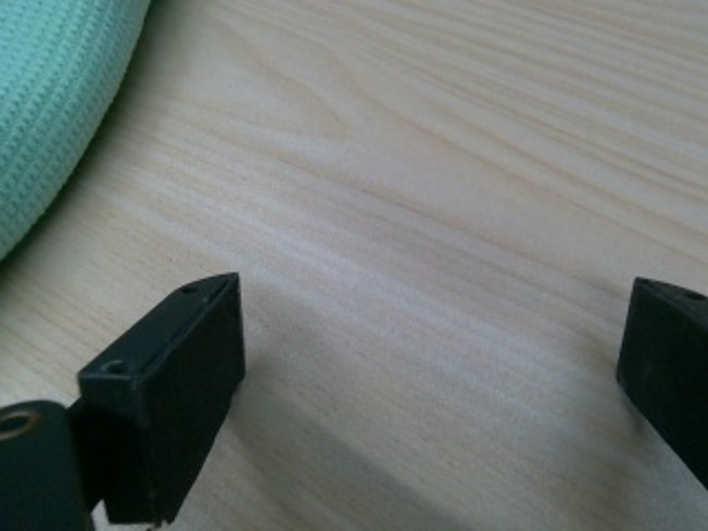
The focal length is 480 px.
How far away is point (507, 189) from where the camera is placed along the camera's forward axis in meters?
0.125

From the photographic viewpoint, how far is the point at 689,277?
0.359 feet

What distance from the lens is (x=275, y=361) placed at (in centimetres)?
10.6

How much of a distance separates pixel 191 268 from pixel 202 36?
0.284 feet

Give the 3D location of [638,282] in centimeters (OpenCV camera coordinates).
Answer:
(5.0, 0.3, 8.1)

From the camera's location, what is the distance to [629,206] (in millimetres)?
120

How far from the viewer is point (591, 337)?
0.104 m

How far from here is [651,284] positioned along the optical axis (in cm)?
8.0

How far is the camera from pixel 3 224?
0.113 meters

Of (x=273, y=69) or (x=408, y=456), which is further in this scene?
(x=273, y=69)

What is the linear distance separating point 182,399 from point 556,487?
2.79 inches

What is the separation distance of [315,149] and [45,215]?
71 millimetres

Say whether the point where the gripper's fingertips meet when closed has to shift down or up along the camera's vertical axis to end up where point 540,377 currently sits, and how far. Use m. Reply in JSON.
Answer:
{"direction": "down", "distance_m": 0.017}

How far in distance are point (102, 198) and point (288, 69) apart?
6.6cm

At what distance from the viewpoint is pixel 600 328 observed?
0.105 metres

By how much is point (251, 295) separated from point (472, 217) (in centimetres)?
5.8

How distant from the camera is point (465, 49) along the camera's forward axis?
0.151m

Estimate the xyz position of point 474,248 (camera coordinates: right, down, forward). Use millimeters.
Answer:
(30, -4, 116)

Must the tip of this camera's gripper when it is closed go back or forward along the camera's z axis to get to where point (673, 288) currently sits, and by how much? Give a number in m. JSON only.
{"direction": "back", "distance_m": 0.033}

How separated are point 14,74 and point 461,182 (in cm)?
10.5

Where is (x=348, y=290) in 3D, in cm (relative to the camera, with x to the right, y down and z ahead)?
(-0.1, 0.6, 11.3)

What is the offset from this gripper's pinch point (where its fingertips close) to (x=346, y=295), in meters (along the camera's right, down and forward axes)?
(-0.018, 0.000, 0.001)

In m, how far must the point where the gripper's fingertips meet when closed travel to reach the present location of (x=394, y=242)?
0.015

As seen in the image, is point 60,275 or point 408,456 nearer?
point 408,456

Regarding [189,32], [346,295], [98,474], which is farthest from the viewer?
[189,32]

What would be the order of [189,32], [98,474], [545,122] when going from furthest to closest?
[189,32]
[545,122]
[98,474]

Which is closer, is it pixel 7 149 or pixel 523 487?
pixel 523 487
